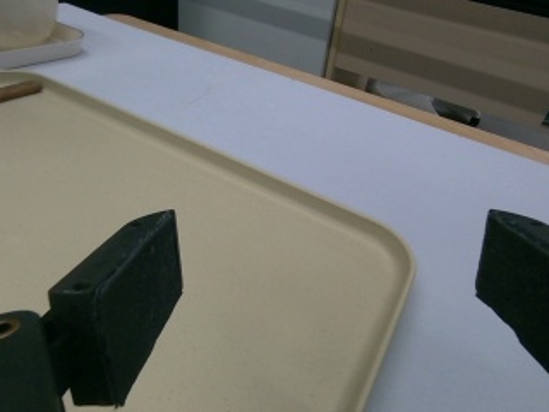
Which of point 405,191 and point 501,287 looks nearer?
point 501,287

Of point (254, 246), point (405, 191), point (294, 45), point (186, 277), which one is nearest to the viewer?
point (186, 277)

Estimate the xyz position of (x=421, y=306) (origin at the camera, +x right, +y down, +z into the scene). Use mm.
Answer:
(79, 54, 194)

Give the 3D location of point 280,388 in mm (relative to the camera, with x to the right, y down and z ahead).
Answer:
(3, 75, 151)

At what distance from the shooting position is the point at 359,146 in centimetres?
33.0

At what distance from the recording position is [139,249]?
8.1cm

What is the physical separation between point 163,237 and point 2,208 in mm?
178

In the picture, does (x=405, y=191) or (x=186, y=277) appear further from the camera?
(x=405, y=191)

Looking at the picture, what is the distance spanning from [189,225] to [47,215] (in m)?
0.079

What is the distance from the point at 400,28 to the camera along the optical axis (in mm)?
1266

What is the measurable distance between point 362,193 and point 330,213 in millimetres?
49

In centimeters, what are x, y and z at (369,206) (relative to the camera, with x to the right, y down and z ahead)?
(6.8, 0.1, 26.0)

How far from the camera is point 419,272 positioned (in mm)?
215

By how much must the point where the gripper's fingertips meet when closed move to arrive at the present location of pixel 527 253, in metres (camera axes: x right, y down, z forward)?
(0.039, 0.002, -0.035)

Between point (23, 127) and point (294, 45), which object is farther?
point (294, 45)

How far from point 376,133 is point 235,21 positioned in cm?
141.4

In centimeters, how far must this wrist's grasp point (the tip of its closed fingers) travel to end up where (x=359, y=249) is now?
11.6

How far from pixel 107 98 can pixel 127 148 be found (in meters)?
0.100

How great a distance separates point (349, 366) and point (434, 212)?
0.149 meters

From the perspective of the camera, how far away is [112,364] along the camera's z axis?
6.9 cm

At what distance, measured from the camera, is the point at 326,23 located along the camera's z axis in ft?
4.495

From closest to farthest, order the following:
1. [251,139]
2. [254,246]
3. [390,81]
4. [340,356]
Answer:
[340,356] → [254,246] → [251,139] → [390,81]

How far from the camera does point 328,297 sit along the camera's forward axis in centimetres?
19.1

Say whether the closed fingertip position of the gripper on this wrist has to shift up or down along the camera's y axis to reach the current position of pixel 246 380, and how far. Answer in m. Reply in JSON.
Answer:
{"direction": "down", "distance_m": 0.063}

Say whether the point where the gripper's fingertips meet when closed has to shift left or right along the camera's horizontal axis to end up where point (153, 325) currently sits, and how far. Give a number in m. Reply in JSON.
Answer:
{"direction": "left", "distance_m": 0.043}

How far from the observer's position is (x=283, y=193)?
25.0 centimetres

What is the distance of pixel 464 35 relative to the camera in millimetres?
1176
